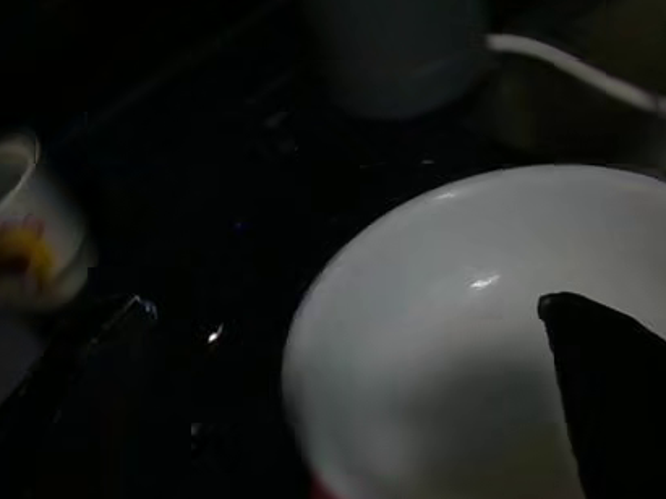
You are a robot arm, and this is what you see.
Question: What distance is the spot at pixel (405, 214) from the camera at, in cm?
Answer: 21.6 centimetres

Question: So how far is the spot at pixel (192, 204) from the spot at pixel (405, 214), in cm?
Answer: 25.1 centimetres

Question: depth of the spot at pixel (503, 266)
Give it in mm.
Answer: 221 millimetres

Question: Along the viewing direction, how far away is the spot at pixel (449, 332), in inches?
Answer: 8.7 inches

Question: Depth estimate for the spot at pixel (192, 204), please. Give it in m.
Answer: 0.437 metres

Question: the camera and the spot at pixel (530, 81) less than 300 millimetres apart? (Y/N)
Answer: N

